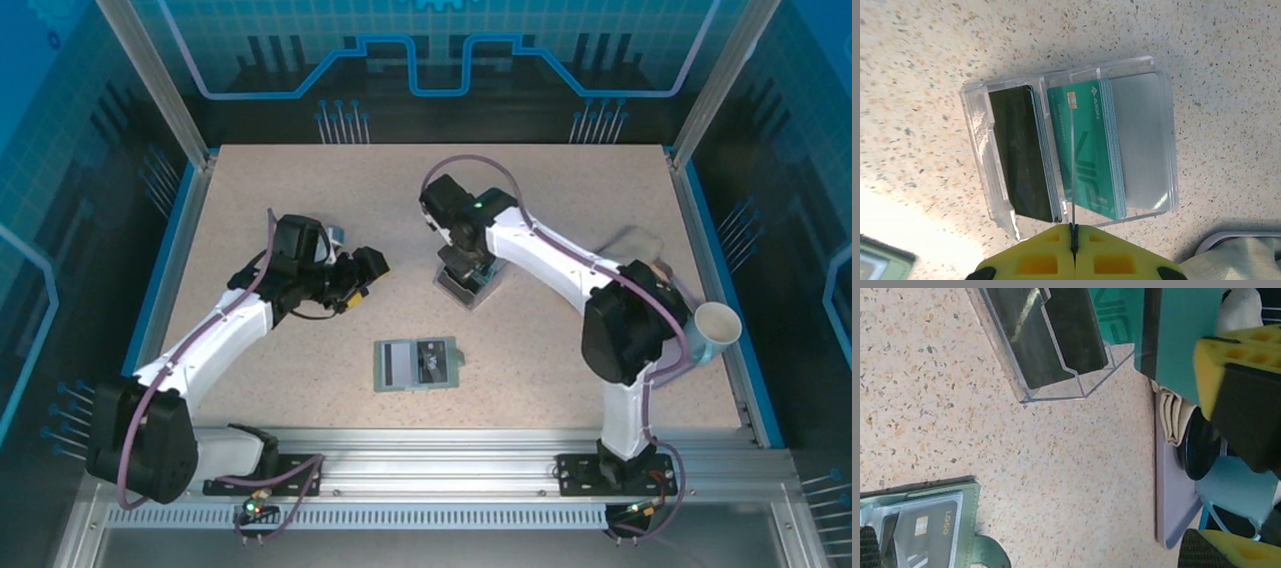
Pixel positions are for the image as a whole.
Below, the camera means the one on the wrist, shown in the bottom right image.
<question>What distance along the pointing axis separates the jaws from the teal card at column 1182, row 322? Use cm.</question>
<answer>Roughly 16.7cm ahead of the tips.</answer>
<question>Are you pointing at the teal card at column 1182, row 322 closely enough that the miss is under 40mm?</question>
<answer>no</answer>
